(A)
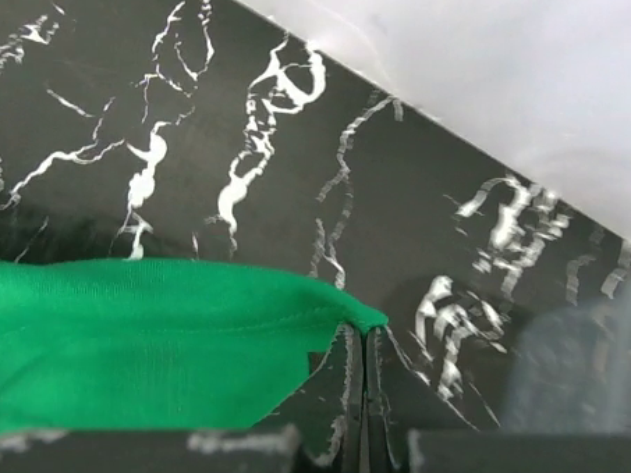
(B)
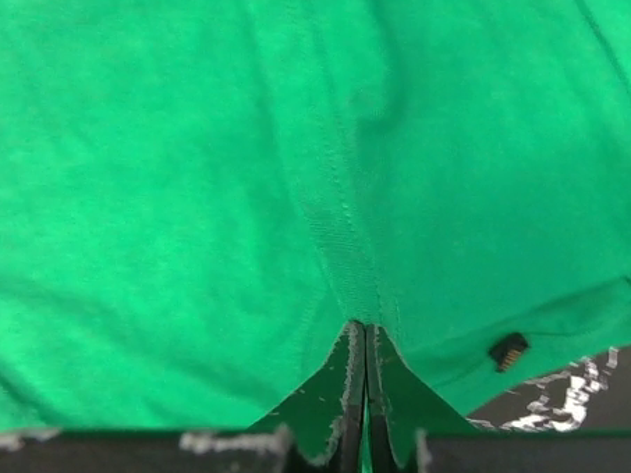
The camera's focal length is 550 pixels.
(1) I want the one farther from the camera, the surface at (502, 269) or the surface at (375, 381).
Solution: the surface at (502, 269)
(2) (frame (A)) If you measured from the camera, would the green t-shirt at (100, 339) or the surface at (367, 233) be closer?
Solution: the green t-shirt at (100, 339)
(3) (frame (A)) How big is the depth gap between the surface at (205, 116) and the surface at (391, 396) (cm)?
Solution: around 13 cm
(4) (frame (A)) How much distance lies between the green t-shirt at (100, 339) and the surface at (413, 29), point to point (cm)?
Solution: around 16 cm
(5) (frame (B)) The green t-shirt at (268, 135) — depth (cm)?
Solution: around 20 cm
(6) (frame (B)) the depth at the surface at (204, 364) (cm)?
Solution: around 22 cm
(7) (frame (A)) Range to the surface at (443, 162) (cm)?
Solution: around 27 cm
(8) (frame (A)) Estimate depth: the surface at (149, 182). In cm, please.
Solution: around 22 cm
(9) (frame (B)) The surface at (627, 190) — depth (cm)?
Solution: around 21 cm
